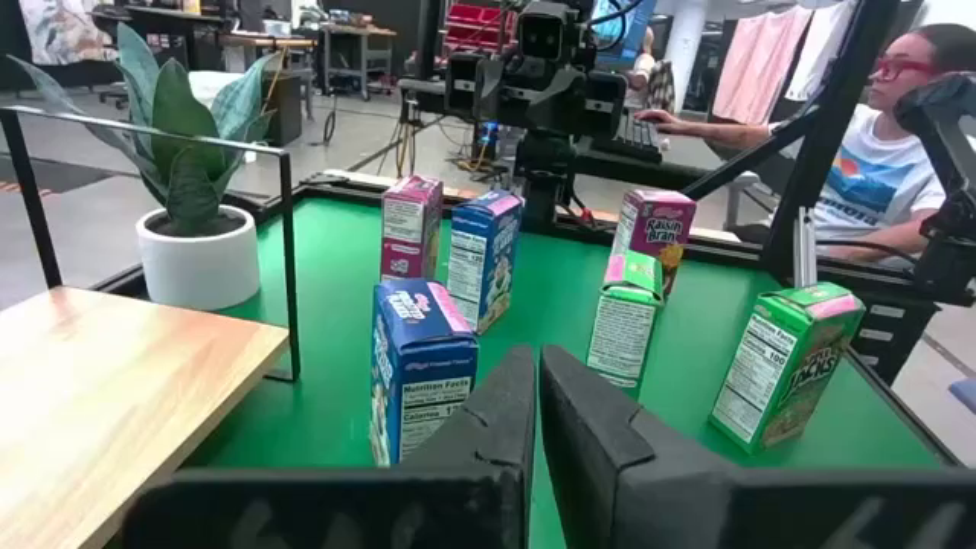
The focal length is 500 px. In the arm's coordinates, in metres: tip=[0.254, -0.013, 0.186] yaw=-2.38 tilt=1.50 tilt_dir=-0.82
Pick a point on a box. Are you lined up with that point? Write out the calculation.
Box: pixel (804, 321)
Spot straight below the gripper: below the image
Offset right in the image ≈ 0.210 m
Offset up in the image ≈ 0.197 m
Image right, in the arm's axes = (cos(yaw), sin(yaw)) = (cos(-2.38), sin(-2.38)) = (-0.724, -0.690)
Image up, in the arm's axes = (-sin(yaw), cos(yaw)) = (0.690, -0.724)
Move = offset right × image right + offset up × image up = 0.210 × (-0.724, -0.690) + 0.197 × (0.690, -0.724) = (-0.016, -0.288) m
Target = tip + move = (0.254, -0.013) + (-0.016, -0.288) = (0.238, -0.301) m
Length of the move = √((-0.016)² + (-0.288)²) = 0.288 m
Lined up (within 0.02 m)? 0.288 ≥ 0.02, so no
